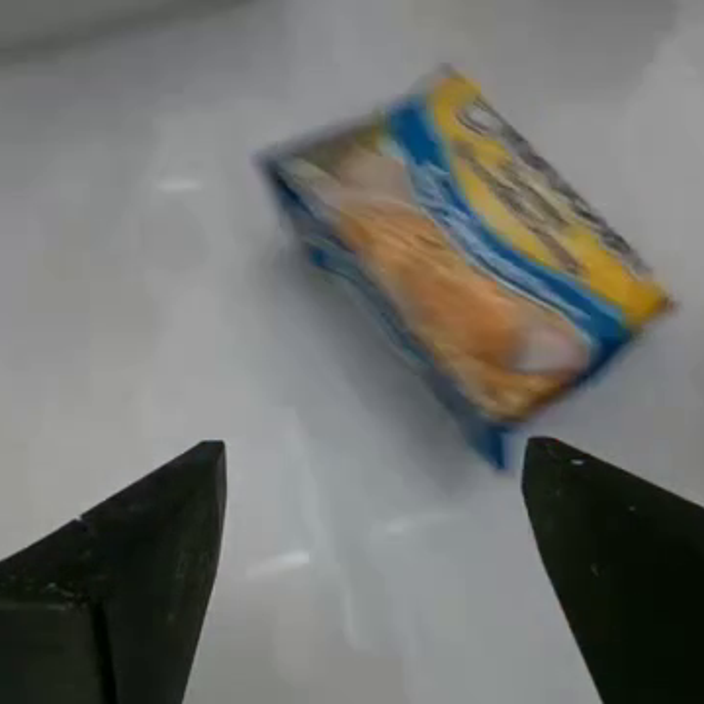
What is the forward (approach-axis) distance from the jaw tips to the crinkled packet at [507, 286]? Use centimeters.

11.3

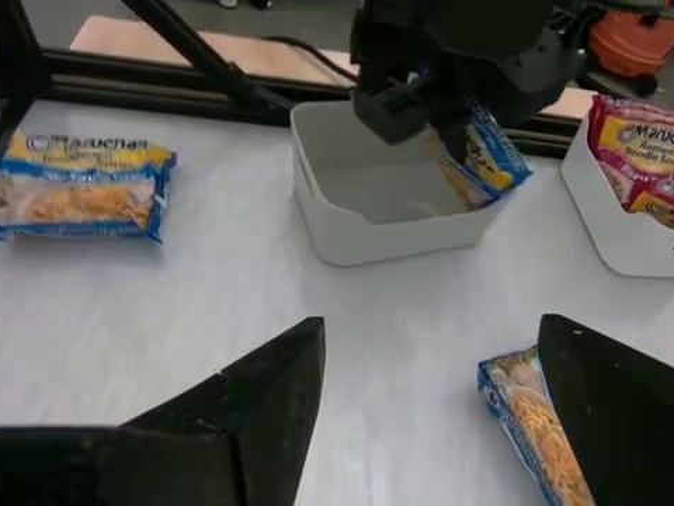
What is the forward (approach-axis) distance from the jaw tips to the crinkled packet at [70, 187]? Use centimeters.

25.7

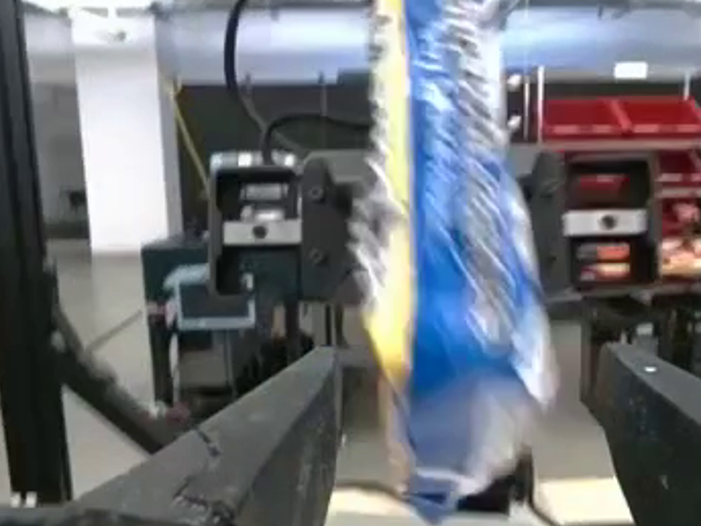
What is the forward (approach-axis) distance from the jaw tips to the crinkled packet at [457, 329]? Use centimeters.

3.5

